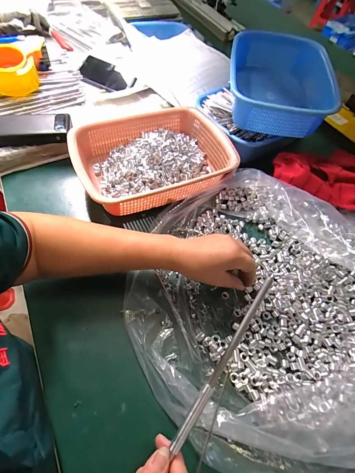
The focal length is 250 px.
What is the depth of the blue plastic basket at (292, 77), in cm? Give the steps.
Edges: (230, 85), (338, 85)
Real span ≈ 23.1 cm
Apparent span = 338 - 230 = 108 px
Depth = focal length * real span / apparent span = 250 * 23.1 / 108 = 53.5 cm
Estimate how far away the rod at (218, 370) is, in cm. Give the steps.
Edges: (271, 278), (169, 458)
Real span ≈ 21.7 cm
Apparent span = sqrt((271 - 169)^2 + (458 - 278)^2) = 207 px
Depth = focal length * real span / apparent span = 250 * 21.7 / 207 = 26.2 cm
